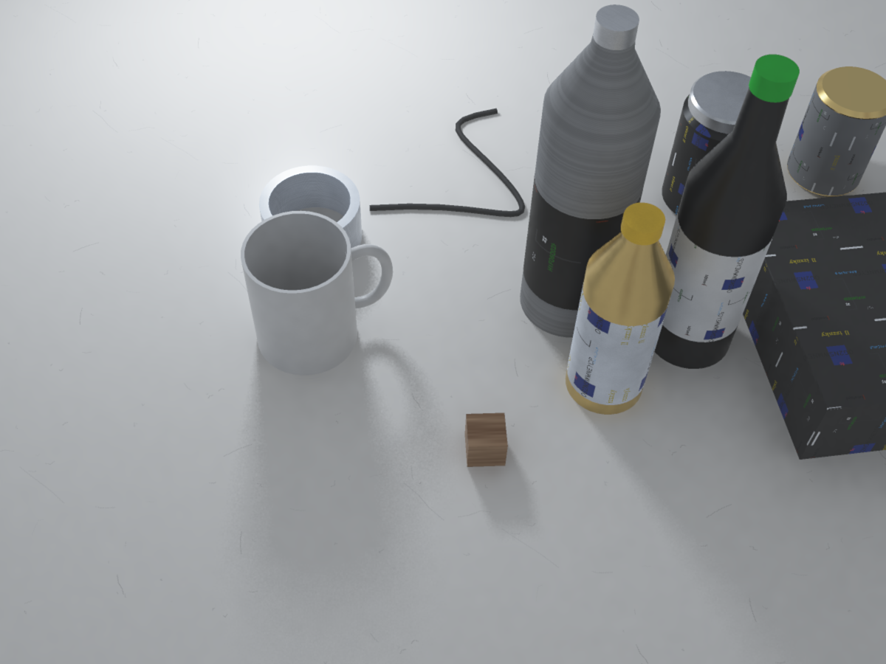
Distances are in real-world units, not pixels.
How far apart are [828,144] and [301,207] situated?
0.512m

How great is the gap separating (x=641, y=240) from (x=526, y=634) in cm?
30.3

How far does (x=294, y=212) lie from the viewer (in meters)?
0.889

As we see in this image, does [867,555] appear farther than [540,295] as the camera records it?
No

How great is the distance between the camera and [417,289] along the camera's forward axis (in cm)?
98.7

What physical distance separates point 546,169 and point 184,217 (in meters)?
0.396

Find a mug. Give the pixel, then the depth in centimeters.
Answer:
[313, 313], 86.1 centimeters

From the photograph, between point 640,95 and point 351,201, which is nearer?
point 640,95

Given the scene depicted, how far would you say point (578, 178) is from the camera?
802 mm

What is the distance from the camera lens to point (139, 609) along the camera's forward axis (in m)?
0.795

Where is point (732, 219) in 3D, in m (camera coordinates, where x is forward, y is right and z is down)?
(0.789, 0.215, -0.084)

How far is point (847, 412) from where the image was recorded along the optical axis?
829mm

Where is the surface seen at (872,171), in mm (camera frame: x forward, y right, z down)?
(1093, 442, -165)

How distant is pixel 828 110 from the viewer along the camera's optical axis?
996 millimetres

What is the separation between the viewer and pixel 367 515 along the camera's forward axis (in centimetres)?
84.6

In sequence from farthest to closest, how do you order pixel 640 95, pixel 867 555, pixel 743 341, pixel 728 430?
pixel 743 341
pixel 728 430
pixel 867 555
pixel 640 95

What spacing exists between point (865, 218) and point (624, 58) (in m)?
0.332

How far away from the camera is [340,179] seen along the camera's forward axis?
100.4 cm
